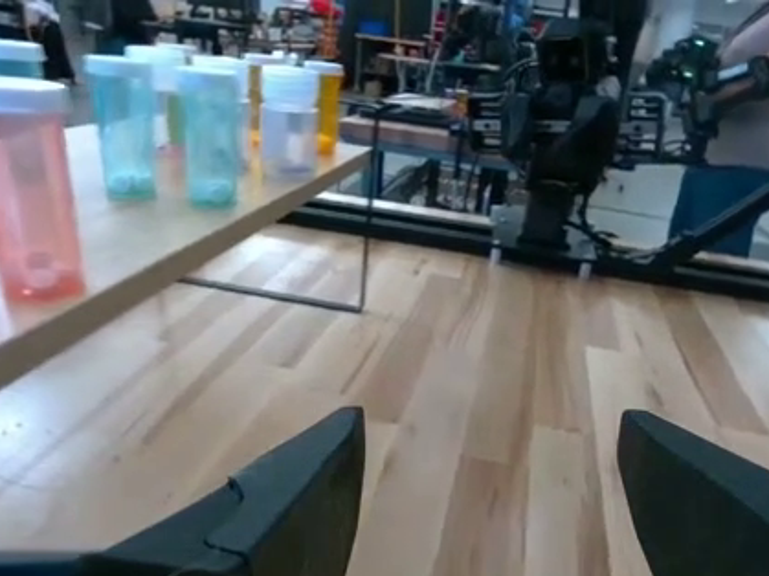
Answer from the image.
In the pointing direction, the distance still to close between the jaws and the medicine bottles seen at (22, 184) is 8.0 cm.
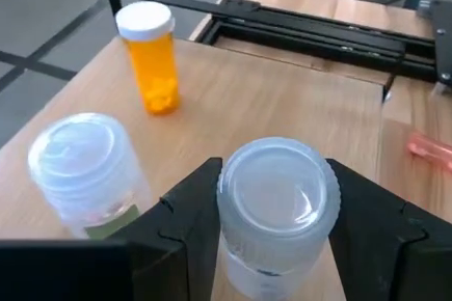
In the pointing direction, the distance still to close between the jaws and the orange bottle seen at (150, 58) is 7.8 cm.
